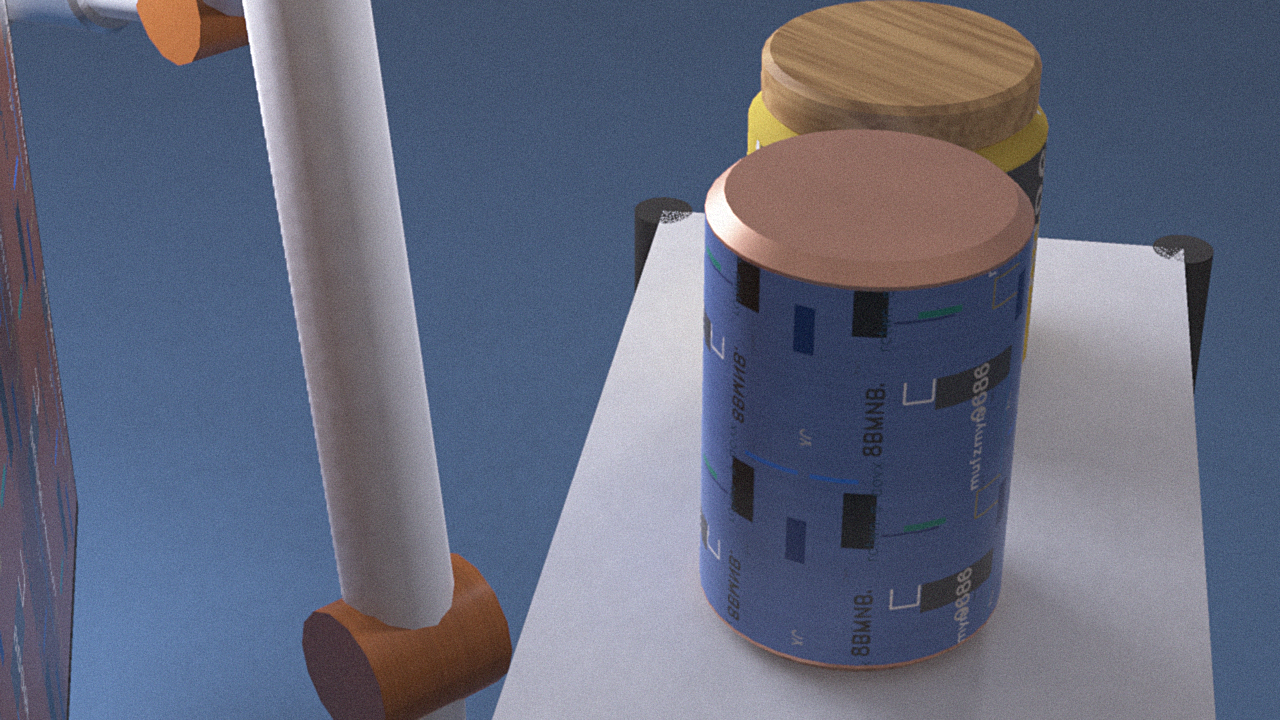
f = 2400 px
The distance from the camera to the spot at pixel (x=169, y=6) comes out to 1.103 metres.
Relative to the camera, the can seen at (x=860, y=394) sits at a depth of 0.525 metres.
The distance from the camera to the spot at pixel (x=1212, y=402) is 1.505 metres.
Comparing the spot at pixel (x=1085, y=12) with the spot at pixel (x=346, y=719), the nearer to the camera is the spot at pixel (x=346, y=719).
Of the spot at pixel (x=453, y=702) and the spot at pixel (x=744, y=149), the more distant from the viewpoint is the spot at pixel (x=744, y=149).
The camera is separated from the spot at pixel (x=318, y=678) by 1.026 metres.
